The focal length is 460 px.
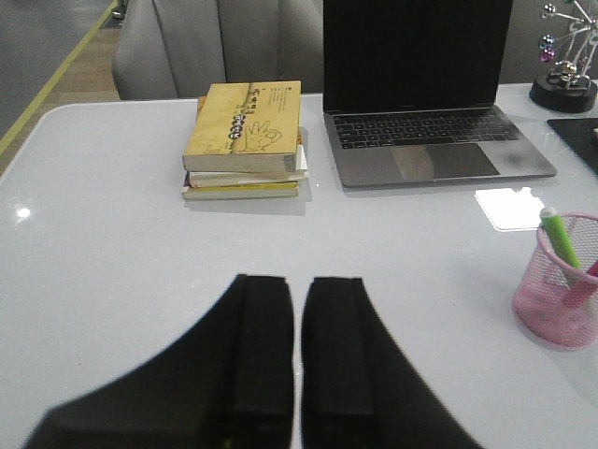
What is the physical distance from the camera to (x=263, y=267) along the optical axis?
518mm

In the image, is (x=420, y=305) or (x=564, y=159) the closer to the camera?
(x=420, y=305)

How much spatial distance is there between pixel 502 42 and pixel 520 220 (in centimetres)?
33.5

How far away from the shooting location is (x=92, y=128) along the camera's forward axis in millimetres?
765

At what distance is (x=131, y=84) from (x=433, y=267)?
744 mm

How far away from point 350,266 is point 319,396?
0.45 metres

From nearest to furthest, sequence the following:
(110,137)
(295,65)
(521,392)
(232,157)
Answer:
1. (521,392)
2. (232,157)
3. (110,137)
4. (295,65)

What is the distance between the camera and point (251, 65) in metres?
1.09

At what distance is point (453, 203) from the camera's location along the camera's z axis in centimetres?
60.7

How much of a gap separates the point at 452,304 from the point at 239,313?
0.42 metres

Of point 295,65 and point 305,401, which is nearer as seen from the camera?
point 305,401

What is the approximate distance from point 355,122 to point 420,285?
0.34m

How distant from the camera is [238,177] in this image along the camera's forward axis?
1.980ft

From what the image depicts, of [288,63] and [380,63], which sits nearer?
[380,63]

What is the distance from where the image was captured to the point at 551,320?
42.6cm

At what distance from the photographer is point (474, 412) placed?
1.276 ft

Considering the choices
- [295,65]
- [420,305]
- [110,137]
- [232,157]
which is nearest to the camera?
[420,305]

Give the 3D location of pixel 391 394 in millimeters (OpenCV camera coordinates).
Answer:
(15, 31, 74)

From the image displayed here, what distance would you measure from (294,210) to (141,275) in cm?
20.4

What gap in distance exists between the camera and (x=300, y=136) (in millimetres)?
690

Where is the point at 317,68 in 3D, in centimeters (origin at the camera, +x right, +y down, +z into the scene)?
(3.9, -30.2, 102.7)

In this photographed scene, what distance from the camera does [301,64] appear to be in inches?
41.16

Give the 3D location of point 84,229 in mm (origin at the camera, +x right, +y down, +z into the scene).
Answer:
(-266, 32, 570)
